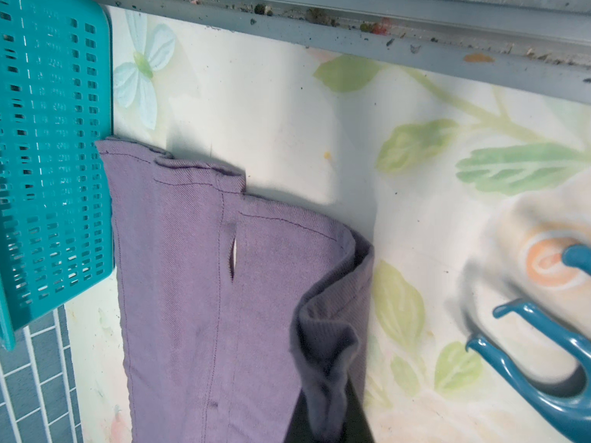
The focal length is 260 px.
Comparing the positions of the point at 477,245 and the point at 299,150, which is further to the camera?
the point at 299,150

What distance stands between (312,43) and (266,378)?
0.244 metres

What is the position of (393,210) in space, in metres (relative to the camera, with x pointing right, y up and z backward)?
(0.057, 0.006, -0.145)

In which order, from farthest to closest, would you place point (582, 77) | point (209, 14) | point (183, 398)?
point (183, 398) > point (209, 14) > point (582, 77)

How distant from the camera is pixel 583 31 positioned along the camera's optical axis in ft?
0.342

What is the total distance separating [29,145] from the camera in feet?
0.826

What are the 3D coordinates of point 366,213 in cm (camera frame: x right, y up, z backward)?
(4.4, 0.4, -15.5)

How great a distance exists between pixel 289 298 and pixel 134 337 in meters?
0.290

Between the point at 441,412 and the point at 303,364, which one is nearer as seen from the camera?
the point at 303,364

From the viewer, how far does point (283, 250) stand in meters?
0.195

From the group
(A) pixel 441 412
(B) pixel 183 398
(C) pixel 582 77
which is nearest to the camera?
(C) pixel 582 77

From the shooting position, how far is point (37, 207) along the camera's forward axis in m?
0.272

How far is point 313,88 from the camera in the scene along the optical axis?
16.3 cm

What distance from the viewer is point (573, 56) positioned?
109mm

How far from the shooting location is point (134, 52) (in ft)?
0.863

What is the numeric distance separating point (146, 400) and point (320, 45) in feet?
1.551

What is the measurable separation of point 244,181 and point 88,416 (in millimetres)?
722

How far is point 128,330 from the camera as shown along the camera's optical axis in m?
0.381

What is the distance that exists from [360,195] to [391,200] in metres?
0.019

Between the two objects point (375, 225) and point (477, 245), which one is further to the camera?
point (375, 225)

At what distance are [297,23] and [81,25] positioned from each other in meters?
0.201

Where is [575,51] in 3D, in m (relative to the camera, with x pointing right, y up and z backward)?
(0.128, 0.073, -0.108)

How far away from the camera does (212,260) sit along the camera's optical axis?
0.241 metres
